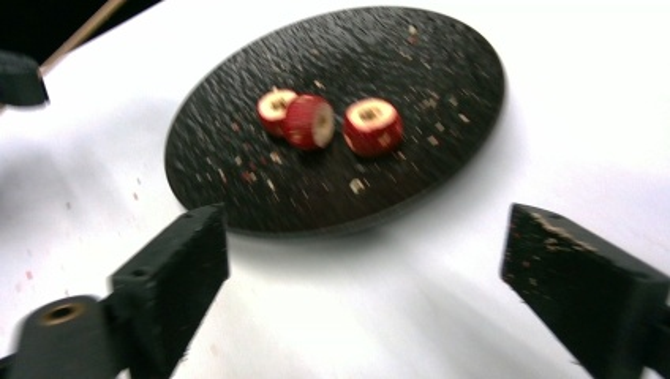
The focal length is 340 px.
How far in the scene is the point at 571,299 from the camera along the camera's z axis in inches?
2.86

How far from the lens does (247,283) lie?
17.1 centimetres

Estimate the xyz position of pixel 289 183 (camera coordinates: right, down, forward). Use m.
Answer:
(-0.024, -0.003, 0.188)

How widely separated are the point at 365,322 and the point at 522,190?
0.322 ft

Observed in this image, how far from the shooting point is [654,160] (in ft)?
0.52

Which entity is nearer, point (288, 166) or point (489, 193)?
point (489, 193)

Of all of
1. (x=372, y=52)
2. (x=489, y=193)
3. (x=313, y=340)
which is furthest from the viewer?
(x=372, y=52)

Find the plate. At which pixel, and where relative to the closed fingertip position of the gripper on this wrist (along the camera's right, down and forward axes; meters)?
[443, 54], offset (0.059, -0.091, 0.101)

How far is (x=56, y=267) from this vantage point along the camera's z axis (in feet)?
0.69

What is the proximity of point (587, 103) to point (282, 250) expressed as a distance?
0.603 ft

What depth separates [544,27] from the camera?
23.3 centimetres

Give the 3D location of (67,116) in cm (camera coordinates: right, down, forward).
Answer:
(-26.2, -7.2, 33.4)

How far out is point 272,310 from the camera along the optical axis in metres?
0.16

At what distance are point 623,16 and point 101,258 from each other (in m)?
0.36

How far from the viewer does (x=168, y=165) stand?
0.21 m

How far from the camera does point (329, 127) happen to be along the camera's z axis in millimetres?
195

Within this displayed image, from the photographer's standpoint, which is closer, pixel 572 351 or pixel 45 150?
pixel 572 351

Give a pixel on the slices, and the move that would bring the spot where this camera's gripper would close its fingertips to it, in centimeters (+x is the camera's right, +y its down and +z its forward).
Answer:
[372,125], offset (1.0, -3.8, 5.9)

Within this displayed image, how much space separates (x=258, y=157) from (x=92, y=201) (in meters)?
0.13
